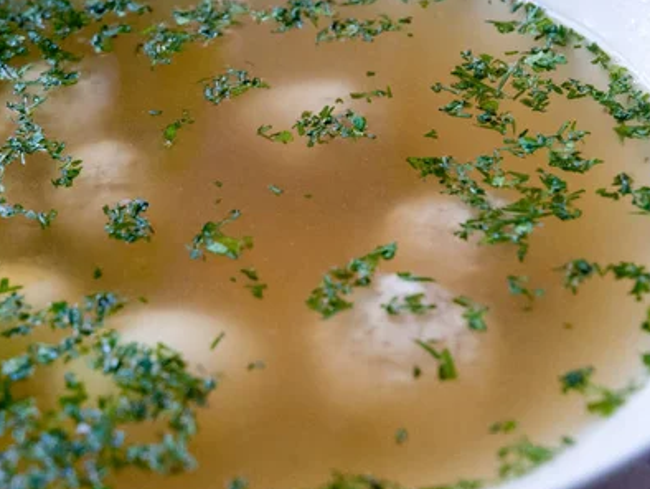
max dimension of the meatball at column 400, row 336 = 32 millimeters
